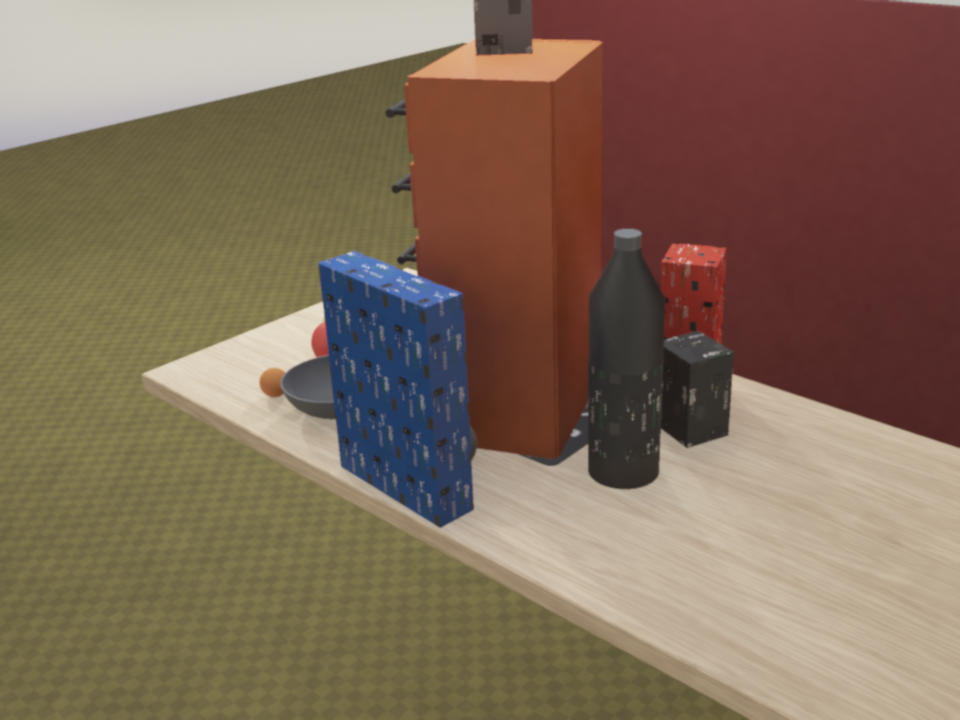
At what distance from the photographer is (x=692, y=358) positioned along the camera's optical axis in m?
1.388

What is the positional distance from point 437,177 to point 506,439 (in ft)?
1.145

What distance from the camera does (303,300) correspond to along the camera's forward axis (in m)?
3.665

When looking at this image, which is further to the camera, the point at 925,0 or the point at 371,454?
the point at 925,0

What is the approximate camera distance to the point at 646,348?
1.272 metres

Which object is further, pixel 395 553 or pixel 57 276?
pixel 57 276

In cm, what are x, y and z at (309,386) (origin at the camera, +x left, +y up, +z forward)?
(24.3, -3.8, 159.2)

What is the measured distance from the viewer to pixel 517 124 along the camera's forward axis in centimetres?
124.2

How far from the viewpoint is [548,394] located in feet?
4.525

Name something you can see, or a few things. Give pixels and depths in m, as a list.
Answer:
- ball (271, 382): 1.578 m
- bottle (625, 369): 1.279 m

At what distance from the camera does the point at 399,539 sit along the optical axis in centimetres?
243.0

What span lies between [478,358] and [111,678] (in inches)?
44.46

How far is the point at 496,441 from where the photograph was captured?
1.435m

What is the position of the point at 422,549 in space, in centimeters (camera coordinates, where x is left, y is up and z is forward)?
(12.3, -40.6, 239.4)

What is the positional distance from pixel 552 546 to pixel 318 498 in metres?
1.419

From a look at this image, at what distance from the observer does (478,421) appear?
4.694 ft

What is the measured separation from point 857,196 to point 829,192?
0.047 metres

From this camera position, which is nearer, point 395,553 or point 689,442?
point 689,442
